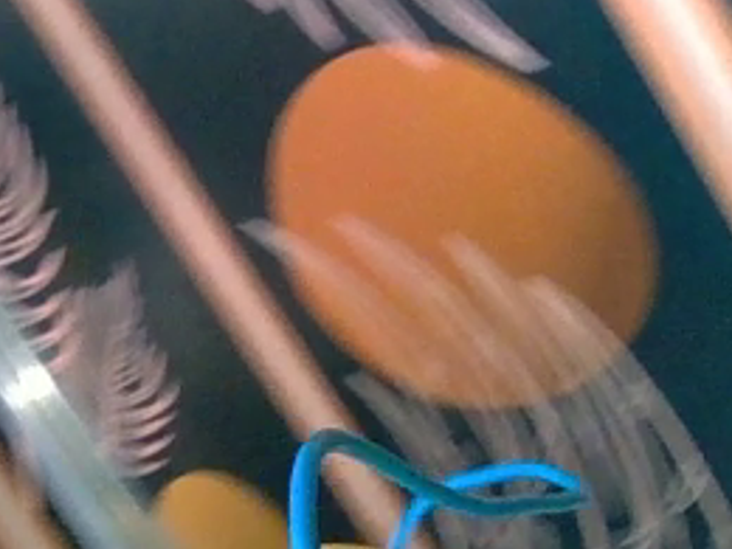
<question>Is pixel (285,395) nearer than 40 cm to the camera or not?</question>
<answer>No</answer>
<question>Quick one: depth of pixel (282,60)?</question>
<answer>62.2 cm</answer>
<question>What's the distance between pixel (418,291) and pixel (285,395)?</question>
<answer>15.6 cm</answer>
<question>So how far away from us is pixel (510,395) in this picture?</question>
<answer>66.1 cm</answer>
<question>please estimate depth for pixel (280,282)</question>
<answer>71.2 cm</answer>
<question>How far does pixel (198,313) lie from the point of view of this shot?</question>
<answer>76.9 cm</answer>
